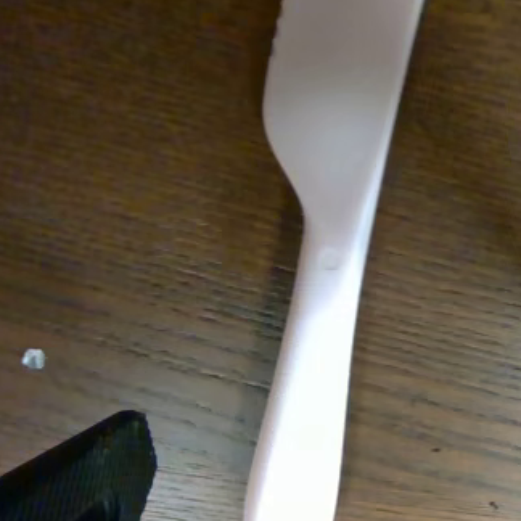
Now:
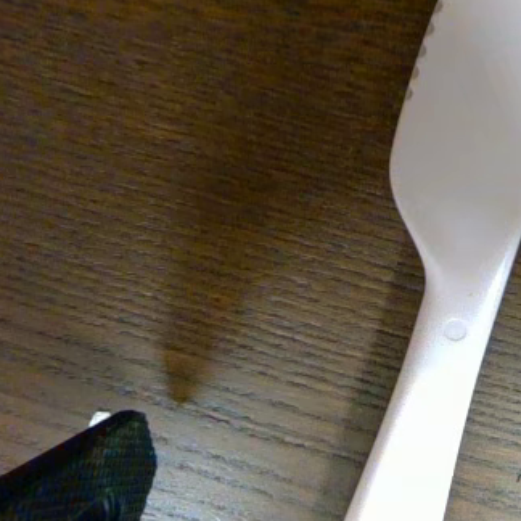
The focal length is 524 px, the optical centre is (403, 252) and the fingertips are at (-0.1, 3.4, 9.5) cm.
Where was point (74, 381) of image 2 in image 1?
[6, 321]
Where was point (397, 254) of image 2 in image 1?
[283, 197]
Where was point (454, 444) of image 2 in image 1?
[343, 383]
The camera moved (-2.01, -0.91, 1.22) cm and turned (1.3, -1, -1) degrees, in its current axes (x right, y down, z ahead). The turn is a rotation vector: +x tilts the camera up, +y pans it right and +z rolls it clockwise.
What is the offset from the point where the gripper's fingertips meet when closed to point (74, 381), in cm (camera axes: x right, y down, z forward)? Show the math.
Same point in image 1: (6, 321)
Lens distortion: small
Without the rotation = (6, 321) rotated by (-1.3, 1, 1) degrees = (18, 325)
Parallax in x = 18 - 74 = -56 px
Pixels from centre = 18 - 403 = -385 px
Depth = (focal length * move right - pixels from centre * move ahead) / parallax = (524 * (-2.01) - (-385) * 1.22) / (-56) = (-1053.24 - (-469.7)) / (-56) = -583.54 / (-56) = 10.4 cm
Right of the camera = (x - centre x) * depth / focal length = (74 - 403) * 10.4 / 524 = -6.5 cm
Down from the camera = (y - centre y) * depth / focal length = (381 - 252) * 10.4 / 524 = 2.6 cm
From the fingertips = (right, down, depth) - fingertips = (-6.5, 2.6, 10.4) - (-0.1, 3.4, 9.5) = (-6.4, -0.8, 0.9) cm
Between the fingers? no
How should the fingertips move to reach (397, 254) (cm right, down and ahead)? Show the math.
Same point in image 1: (283, 197)
Lens distortion: small
Without the rotation = (283, 197) rotated by (-1.3, 1, 1) degrees = (294, 207)
Parallax in x = 294 - 397 = -103 px
Pixels from centre = 294 - 403 = -109 px
Depth = (focal length * move right - pixels from centre * move ahead) / parallax = (524 * (-2.01) - (-109) * 1.22) / (-103) = (-1053.24 - (-132.98)) / (-103) = -920.26 / (-103) = 8.9 cm
Right of the camera = (x - centre x) * depth / focal length = (397 - 403) * 8.9 / 524 = -0.1 cm
Down from the camera = (y - centre y) * depth / focal length = (254 - 252) * 8.9 / 524 = 0.0 cm
From the fingertips = (right, down, depth) - fingertips = (-0.1, 0.0, 8.9) - (-0.1, 3.4, 9.5) = (0.0, -3.4, -0.6) cm
Between the fingers? no
